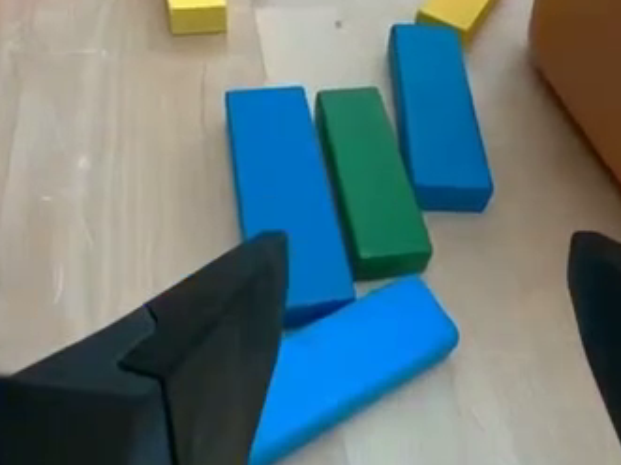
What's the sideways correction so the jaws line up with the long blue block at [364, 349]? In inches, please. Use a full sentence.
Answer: The TCP must translate sideways to align with the long blue block at [364, 349], by 0.5 inches left.
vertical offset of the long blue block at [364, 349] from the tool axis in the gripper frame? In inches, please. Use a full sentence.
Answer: The TCP, moving up or down in the tool frame to center on the long blue block at [364, 349], needs to go 2.2 inches down.
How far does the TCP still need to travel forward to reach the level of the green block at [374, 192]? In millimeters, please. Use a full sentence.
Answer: The forward distance from the fingertips along the tool axis to the green block at [374, 192] is 90 millimeters.
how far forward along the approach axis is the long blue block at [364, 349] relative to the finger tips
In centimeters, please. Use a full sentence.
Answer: The forward offset of the long blue block at [364, 349] from the gripper's fingertips along the gripper's axis is 4.1 centimeters.
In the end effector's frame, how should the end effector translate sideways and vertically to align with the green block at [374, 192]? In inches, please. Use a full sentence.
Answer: To center the green block at [374, 192] on the tool axis, the gripper moves 0.4 inches left and 1.2 inches down.
